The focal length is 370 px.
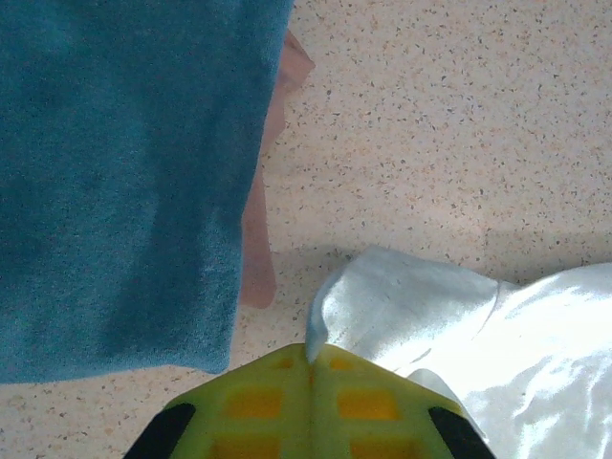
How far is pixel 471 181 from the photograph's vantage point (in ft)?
0.93

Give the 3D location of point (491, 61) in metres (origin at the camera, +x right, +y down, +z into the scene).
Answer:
(0.147, -0.132, 0.292)

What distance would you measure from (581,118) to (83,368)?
1.258 ft

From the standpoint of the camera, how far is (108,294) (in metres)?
0.13

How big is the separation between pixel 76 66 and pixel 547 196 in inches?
12.74

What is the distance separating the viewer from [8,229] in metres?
0.12

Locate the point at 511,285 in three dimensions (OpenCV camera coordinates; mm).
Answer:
(155, 43, 279)

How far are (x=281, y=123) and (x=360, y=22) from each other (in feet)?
0.35

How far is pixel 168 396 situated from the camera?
0.776 ft

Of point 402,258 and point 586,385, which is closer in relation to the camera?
point 402,258

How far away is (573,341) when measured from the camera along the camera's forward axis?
29.0 centimetres

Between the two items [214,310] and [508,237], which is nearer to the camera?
[214,310]

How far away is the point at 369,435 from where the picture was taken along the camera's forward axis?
57mm

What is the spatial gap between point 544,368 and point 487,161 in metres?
0.17

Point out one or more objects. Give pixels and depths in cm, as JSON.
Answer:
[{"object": "folded blue shirt", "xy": [124, 172], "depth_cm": 13.1}]

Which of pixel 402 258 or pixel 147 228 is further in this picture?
pixel 402 258

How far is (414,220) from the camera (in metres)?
0.27

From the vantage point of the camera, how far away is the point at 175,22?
5.14 inches
